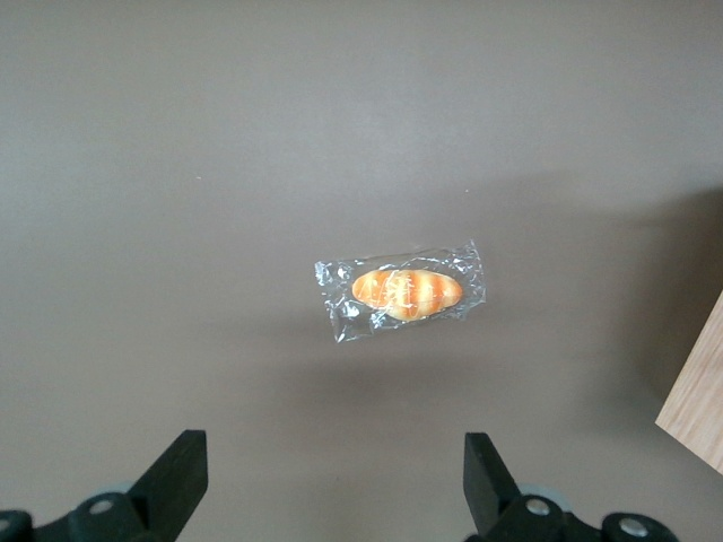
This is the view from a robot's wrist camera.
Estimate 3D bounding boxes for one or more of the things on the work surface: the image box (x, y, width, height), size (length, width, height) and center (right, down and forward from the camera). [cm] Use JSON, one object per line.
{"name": "plastic wrapped bread", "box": [315, 241, 171, 101], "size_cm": [19.8, 9.9, 3.2], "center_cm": [5.1, 2.5, 52.9]}

